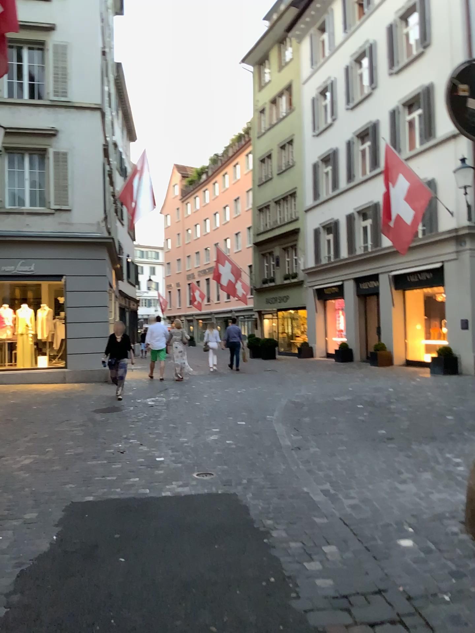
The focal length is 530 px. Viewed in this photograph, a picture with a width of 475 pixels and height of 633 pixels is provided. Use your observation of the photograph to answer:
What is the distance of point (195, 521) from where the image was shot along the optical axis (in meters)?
3.59

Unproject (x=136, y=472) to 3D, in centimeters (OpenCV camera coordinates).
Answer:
(-92, 149, 482)

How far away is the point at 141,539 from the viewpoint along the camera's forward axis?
3305 millimetres

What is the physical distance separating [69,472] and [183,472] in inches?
40.6

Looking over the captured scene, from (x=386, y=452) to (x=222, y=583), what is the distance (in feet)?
8.76

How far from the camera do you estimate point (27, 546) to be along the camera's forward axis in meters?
3.22

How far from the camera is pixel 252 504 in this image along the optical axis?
3961 millimetres

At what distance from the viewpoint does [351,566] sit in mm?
2912

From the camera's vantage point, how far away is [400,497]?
393cm

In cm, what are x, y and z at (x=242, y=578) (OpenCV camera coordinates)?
(3, 143, 279)

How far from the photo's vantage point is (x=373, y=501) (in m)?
3.89

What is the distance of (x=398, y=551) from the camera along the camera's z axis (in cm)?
308

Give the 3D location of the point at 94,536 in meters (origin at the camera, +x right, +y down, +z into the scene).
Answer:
(-0.91, 1.45, 3.35)

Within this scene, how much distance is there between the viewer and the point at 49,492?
167 inches
